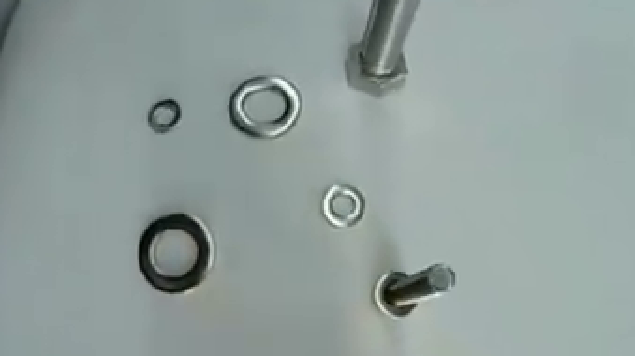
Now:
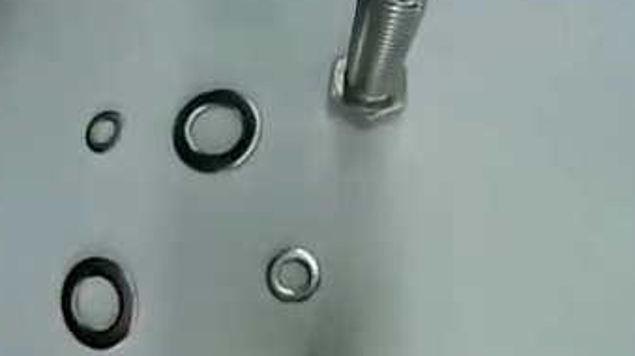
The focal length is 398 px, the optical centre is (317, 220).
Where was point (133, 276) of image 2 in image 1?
[209, 226]
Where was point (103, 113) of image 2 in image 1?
[162, 101]
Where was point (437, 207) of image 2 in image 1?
[441, 147]
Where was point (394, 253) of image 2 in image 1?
[416, 183]
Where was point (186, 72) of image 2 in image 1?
[229, 65]
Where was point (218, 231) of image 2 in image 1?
[277, 180]
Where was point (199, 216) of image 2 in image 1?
[259, 171]
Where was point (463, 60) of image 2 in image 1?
[442, 43]
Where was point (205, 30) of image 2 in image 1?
[239, 34]
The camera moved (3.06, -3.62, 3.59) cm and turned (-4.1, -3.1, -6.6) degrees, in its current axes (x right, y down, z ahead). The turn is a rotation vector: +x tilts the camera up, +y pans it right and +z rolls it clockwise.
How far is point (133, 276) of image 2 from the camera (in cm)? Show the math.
In image 1: (209, 226)
Lens distortion: too large to triangulate
Depth by eye ≈ 13.9 cm
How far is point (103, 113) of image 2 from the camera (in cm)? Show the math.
In image 1: (162, 101)
Lens distortion: too large to triangulate
Depth by eye ≈ 15.0 cm
